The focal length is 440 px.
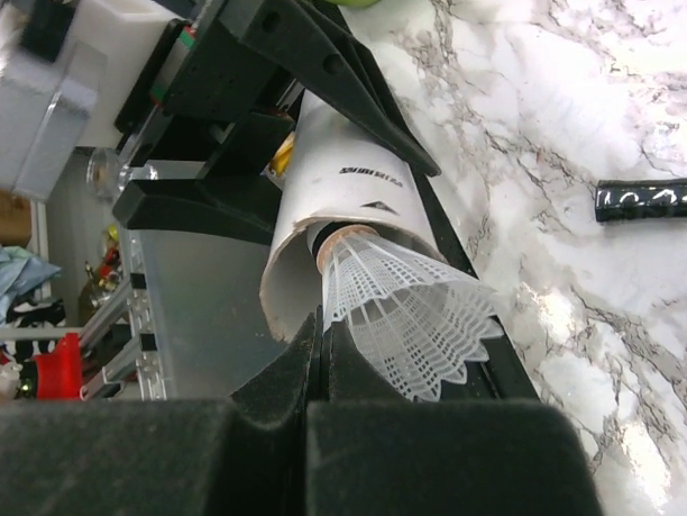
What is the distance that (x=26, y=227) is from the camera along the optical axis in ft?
6.442

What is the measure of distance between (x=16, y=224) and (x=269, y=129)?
7.280 feet

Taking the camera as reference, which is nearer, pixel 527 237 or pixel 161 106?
pixel 161 106

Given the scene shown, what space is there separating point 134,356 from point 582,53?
74.2cm

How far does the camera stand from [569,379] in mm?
317

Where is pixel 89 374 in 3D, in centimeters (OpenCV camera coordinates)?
(-52.4, 24.0, 90.0)

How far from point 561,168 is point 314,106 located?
0.207m

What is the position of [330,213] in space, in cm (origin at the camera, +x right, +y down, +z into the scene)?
(-0.4, -1.5, 14.5)

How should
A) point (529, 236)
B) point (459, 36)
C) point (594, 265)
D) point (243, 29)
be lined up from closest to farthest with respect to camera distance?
1. point (243, 29)
2. point (594, 265)
3. point (529, 236)
4. point (459, 36)

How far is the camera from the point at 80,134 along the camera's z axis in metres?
0.124

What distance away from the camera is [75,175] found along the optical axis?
8.490 ft

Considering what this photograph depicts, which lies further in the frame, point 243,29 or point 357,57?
point 357,57

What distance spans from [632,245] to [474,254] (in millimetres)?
116

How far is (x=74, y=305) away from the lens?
6.958 ft

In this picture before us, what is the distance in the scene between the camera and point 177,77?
6.23 inches

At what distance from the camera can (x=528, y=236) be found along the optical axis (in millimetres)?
348

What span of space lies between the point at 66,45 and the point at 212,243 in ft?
1.775

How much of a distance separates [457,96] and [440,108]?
0.062ft

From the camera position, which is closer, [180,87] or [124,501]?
[124,501]

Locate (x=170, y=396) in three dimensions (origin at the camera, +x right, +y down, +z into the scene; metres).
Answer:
(-0.273, 0.217, 0.688)

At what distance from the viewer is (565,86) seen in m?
0.341

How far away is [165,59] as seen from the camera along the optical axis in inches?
6.36

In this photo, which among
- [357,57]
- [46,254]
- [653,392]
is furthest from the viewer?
[46,254]
